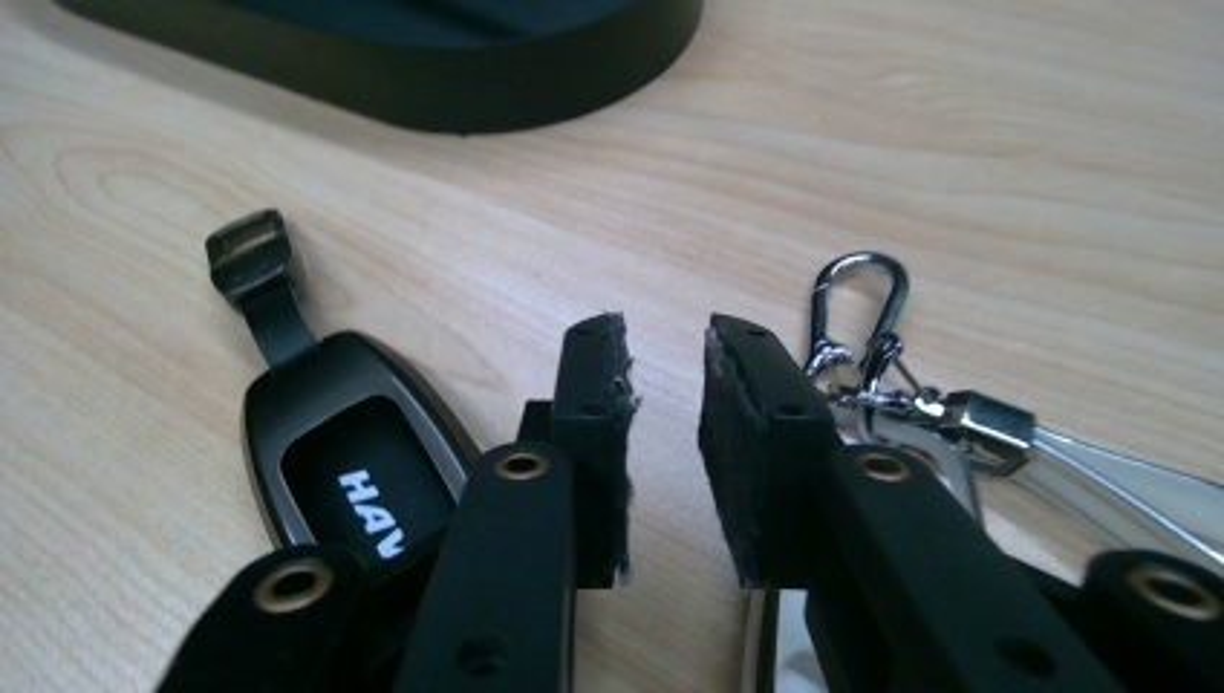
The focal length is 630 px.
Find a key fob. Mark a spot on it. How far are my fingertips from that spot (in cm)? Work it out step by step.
Where the fingertips would meet: pixel (660, 382), depth ≈ 11.2 cm
Key fob: pixel (359, 440), depth ≈ 12.5 cm
Forward = object depth - fingertip depth = 12.5 - 11.2 = 1.3 cm
Right of the fingertips ≈ -5.9 cm
Down from the fingertips ≈ 1.2 cm
Total distance = √(forward² + right² + down²) = √(1.3² + (-5.9)² + 1.2²) = 6.2 cm
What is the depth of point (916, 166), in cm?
18.3
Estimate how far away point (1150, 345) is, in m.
0.15
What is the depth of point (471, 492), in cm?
6.7
